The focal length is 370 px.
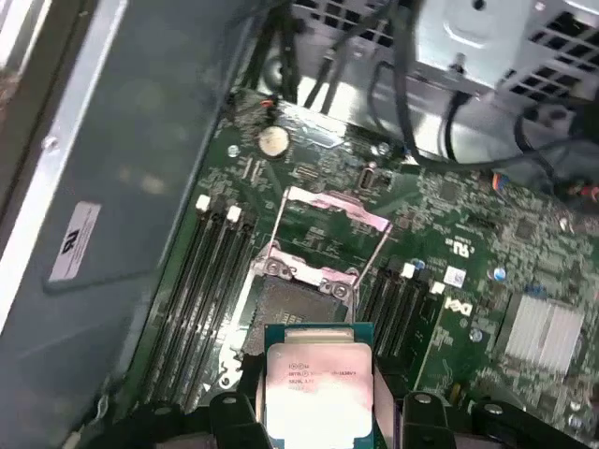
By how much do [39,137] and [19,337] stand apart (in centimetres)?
7.2

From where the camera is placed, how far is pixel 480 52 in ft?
0.562

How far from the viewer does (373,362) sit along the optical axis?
0.477 feet

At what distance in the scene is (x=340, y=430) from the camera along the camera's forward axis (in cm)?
14.8

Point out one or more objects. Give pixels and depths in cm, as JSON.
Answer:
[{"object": "raised load plate", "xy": [332, 200], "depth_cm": 25.1}, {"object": "open CPU socket", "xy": [304, 301], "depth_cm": 24.5}]

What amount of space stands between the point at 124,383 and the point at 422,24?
0.273 m

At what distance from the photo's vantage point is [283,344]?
5.85 inches

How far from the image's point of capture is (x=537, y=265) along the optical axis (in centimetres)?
25.3

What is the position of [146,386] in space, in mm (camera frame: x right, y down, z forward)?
(-101, 104, 242)

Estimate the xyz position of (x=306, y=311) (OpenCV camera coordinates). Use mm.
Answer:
(5, 54, 245)

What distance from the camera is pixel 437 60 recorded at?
0.171m

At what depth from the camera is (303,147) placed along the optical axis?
25.2cm

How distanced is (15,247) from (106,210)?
56 mm

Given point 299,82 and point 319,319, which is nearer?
point 319,319

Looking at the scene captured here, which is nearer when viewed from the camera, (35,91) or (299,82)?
(35,91)

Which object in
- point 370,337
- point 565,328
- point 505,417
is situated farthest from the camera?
point 565,328

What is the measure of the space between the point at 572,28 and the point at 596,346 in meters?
0.206

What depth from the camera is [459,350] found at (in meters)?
0.250
